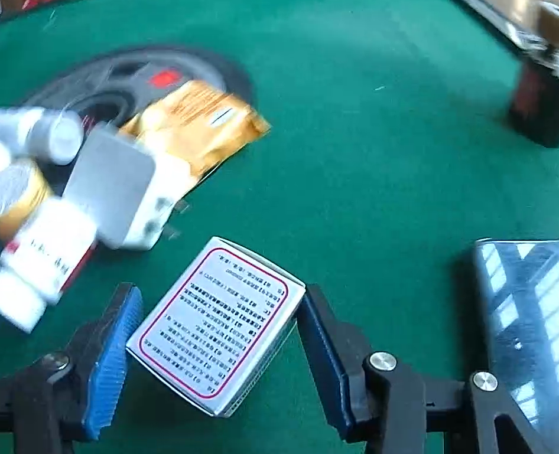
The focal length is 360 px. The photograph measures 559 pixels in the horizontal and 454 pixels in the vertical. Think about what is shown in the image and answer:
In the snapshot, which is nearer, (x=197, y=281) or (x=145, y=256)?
(x=197, y=281)

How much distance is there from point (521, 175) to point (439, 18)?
0.252 metres

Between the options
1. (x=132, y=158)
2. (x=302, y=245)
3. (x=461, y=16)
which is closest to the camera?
(x=132, y=158)

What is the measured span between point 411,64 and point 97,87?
0.266 meters

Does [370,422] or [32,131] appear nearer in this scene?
[370,422]

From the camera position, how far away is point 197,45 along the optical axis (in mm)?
297

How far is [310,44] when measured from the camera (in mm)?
290

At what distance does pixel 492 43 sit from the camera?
0.307 meters

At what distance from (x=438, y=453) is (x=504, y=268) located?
3.28 inches

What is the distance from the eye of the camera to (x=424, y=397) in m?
0.069

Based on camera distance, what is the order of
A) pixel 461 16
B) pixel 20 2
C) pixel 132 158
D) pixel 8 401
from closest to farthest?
pixel 8 401 → pixel 132 158 → pixel 461 16 → pixel 20 2

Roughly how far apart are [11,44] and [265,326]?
1.815 ft

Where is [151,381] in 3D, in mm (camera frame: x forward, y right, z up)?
(130, -48, -63)

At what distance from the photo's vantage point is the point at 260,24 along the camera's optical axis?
0.321 meters

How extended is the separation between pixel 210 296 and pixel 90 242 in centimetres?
8.2

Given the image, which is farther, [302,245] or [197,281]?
[302,245]

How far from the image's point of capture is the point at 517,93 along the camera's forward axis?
21.2cm

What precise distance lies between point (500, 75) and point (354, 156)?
0.196 meters

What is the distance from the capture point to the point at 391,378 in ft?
0.248

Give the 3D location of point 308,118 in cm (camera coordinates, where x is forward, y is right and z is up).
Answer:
(22.5, 2.0, 6.9)

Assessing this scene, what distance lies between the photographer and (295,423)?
121 mm

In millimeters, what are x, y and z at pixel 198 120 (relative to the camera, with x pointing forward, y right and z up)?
(184, -42, 56)

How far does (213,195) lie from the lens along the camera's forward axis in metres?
0.187
